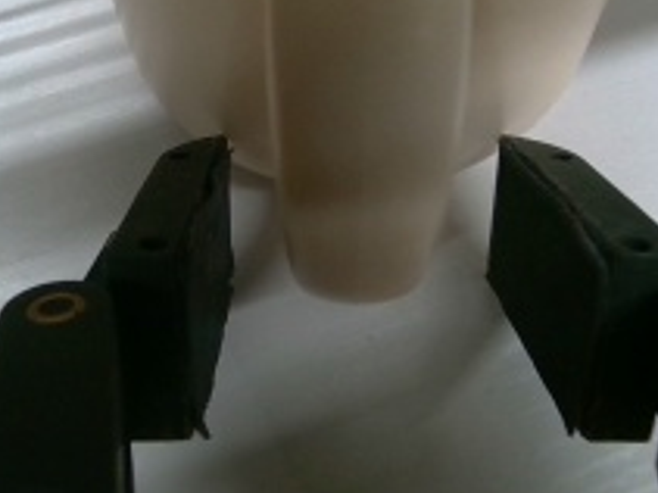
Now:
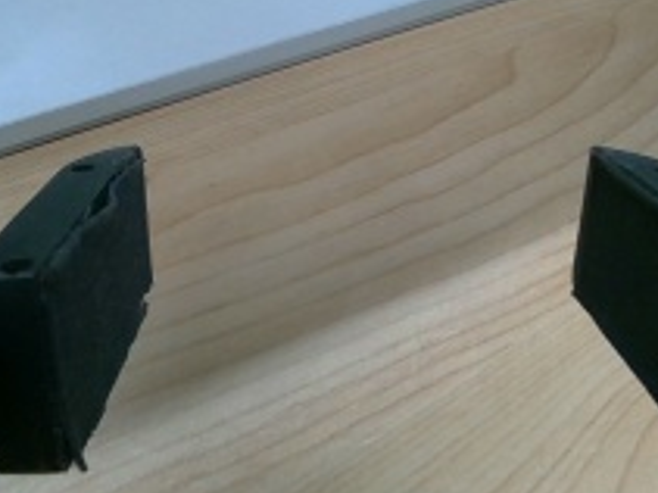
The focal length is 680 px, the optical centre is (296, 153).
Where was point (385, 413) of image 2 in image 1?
out of view
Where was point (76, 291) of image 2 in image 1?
on the gripper
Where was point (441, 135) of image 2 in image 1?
out of view
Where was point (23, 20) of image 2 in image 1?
out of view
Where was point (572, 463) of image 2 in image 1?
out of view
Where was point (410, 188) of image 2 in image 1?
out of view
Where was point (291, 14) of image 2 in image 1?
out of view
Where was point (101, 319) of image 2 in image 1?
on the gripper
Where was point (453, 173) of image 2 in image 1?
out of view
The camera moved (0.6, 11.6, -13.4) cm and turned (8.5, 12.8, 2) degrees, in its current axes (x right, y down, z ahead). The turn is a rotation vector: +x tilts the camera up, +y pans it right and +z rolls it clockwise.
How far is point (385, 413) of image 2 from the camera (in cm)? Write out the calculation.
In image 1: out of view, so can't triangulate
Estimated depth ≈ 16.0 cm
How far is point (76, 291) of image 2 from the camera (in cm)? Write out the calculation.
In image 1: it moves with the camera, so can't triangulate
Estimated depth ≈ 7.5 cm
